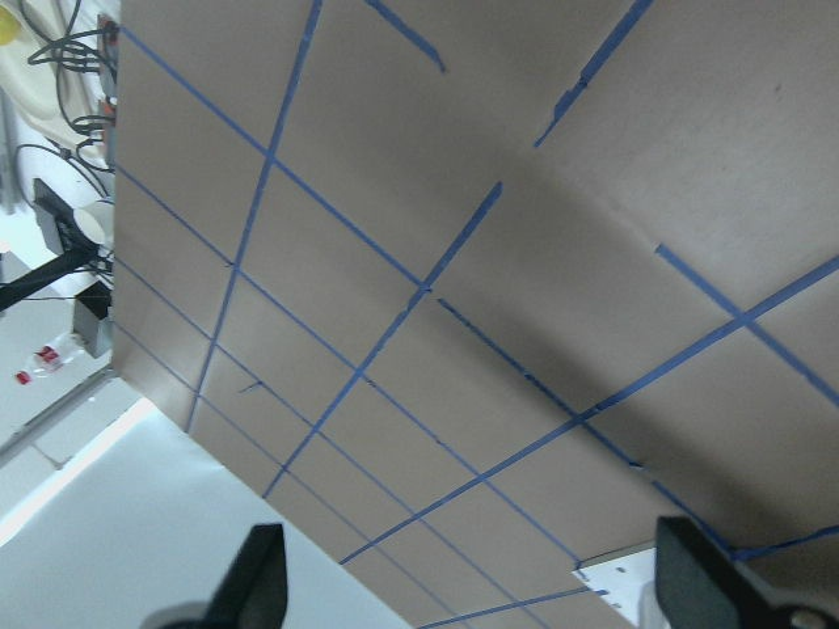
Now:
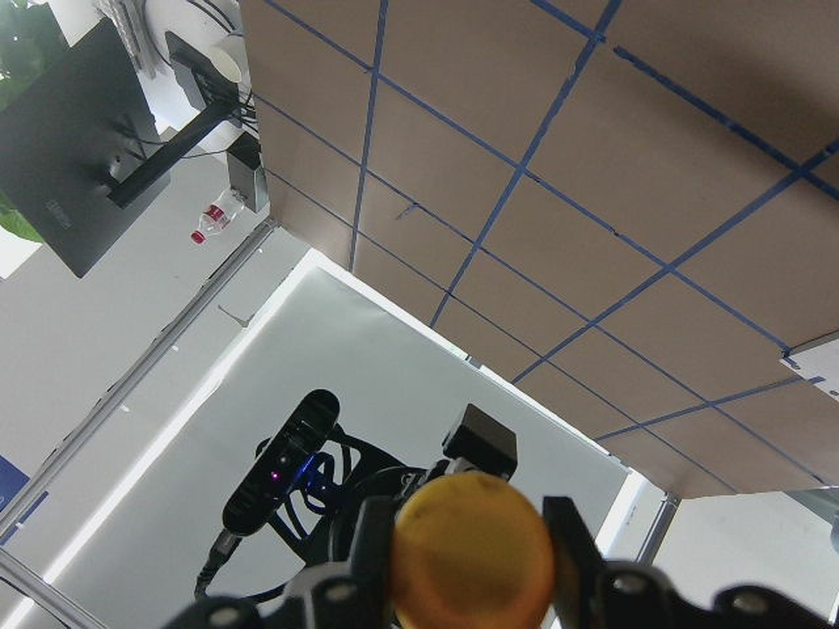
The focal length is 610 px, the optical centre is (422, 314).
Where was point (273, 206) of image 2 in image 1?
[114, 356]
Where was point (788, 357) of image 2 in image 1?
[579, 569]
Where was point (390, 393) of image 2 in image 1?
[213, 557]
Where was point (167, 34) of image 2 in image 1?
[35, 180]
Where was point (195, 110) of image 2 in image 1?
[51, 253]
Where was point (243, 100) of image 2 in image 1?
[102, 254]
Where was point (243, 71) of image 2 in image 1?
[107, 234]
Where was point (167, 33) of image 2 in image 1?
[36, 179]
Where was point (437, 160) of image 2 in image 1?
[284, 350]
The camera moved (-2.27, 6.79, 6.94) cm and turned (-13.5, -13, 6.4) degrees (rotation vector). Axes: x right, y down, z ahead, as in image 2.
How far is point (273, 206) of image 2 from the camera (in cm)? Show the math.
Match in image 1: (114, 356)
Lens distortion: small
With the camera's turn undone = (114, 356) rotated by (13.5, 13, -6.4) degrees = (270, 238)
Shift in y = 238 - 206 = 32 px
Pixels from centre = 238 - 314 = -76 px
Depth = (focal length * move down - pixels from centre * move ahead) / shift = (610 * 6.79 - (-76) * 6.94) / 32 = (4141.9 - (-527.44)) / 32 = 4669.34 / 32 = 145.9 cm
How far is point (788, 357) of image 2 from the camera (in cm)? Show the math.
Match in image 1: (579, 569)
Lens distortion: small
With the camera's turn undone = (579, 569) rotated by (13.5, 13, -6.4) degrees = (744, 401)
Shift in x = 744 - 788 = -44 px
Pixels from centre = 744 - 422 = 322 px
Depth = (focal length * move right - pixels from centre * move ahead) / shift = (610 * (-2.27) - 322 * 6.94) / (-44) = (-1384.7 - 2234.68) / (-44) = -3619.38 / (-44) = 82.3 cm
